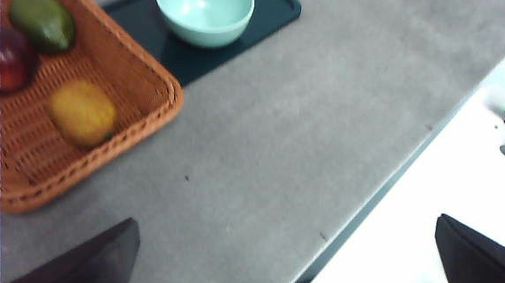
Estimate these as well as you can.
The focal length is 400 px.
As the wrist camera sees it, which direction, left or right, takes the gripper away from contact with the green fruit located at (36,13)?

Right

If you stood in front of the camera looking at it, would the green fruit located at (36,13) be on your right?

Yes

